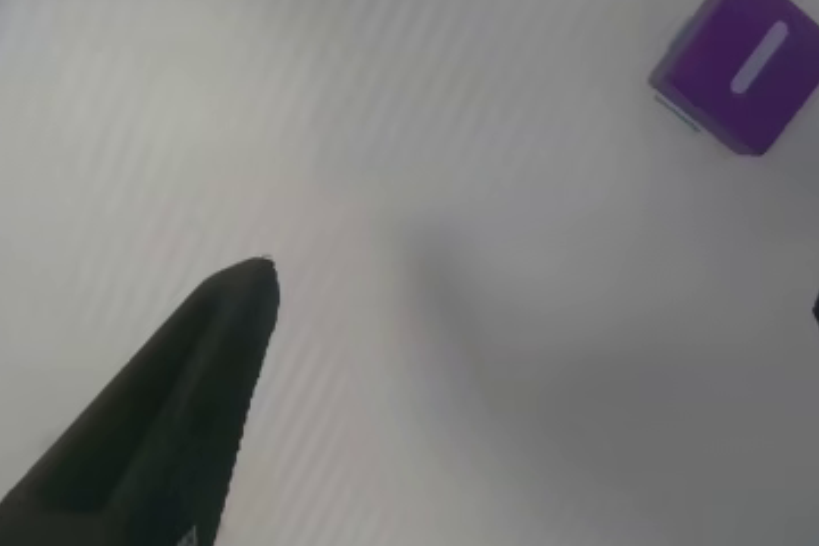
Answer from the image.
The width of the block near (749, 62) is 31 mm.
